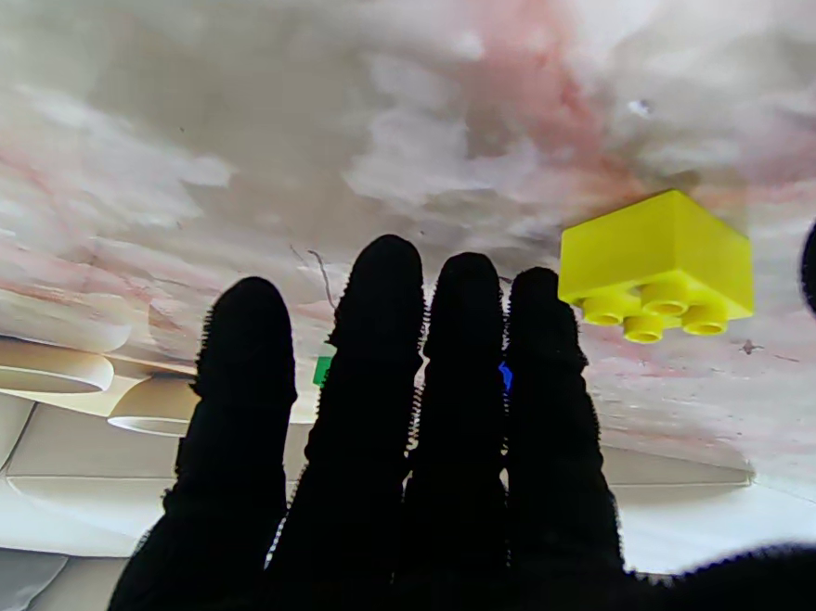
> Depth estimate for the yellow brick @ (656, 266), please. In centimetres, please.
About 10.5 cm.
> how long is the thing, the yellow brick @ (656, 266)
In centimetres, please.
About 4.5 cm.
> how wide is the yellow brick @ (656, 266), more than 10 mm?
Yep.
